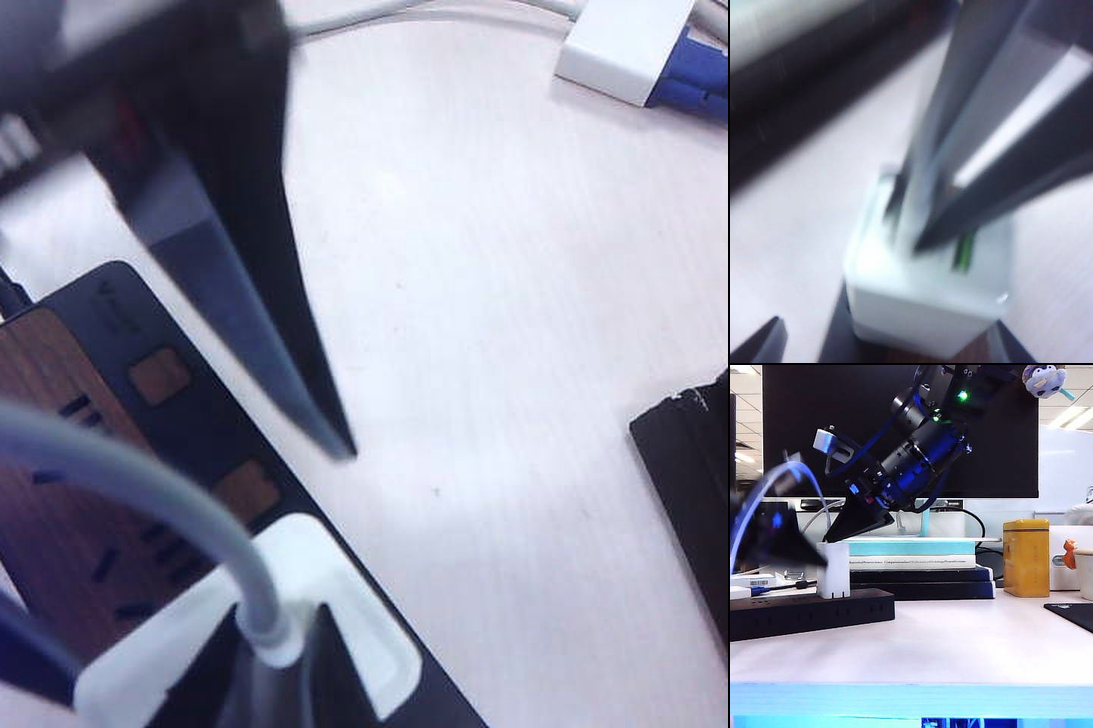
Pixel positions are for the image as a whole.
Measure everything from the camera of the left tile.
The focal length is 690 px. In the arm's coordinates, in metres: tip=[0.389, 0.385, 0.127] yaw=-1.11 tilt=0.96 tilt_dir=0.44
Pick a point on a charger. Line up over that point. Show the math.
Charger: at (306, 622)
Where the gripper would land: (278, 629)
Error right in the picture ≈ 0.004 m
Error up in the picture ≈ 0.001 m
Picture right, in the arm's axes = (cos(yaw), sin(yaw)) = (cos(-1.11), sin(-1.11)) = (0.445, -0.896)
Picture up, in the arm's axes = (-sin(yaw), cos(yaw)) = (0.896, 0.445)
Move = error right × picture right + error up × picture up = 0.004 × (0.445, -0.896) + 0.001 × (0.896, 0.445) = (0.003, -0.003) m
Goal = tip + move = (0.389, 0.385) + (0.003, -0.003) = (0.392, 0.382) m
Length of the move = √(0.003² + (-0.003)²) = 0.004 m
Lined up to begin with (within 0.02 m)? 0.004 < 0.02, so yes
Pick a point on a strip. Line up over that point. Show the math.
Strip: at (76, 522)
Where the gripper would land: (278, 629)
Error right in the picture ≈ -0.054 m
Error up in the picture ≈ 0.026 m
Picture right, in the arm's axes = (cos(yaw), sin(yaw)) = (cos(-1.11), sin(-1.11)) = (0.445, -0.896)
Picture up, in the arm's axes = (-sin(yaw), cos(yaw)) = (0.896, 0.445)
Move = error right × picture right + error up × picture up = -0.054 × (0.445, -0.896) + 0.026 × (0.896, 0.445) = (-0.001, 0.060) m
Goal = tip + move = (0.389, 0.385) + (-0.001, 0.060) = (0.388, 0.445) m
Length of the move = √((-0.001)² + 0.060²) = 0.060 m
Lined up to begin with (within 0.02 m)? 0.060 ≥ 0.02, so no
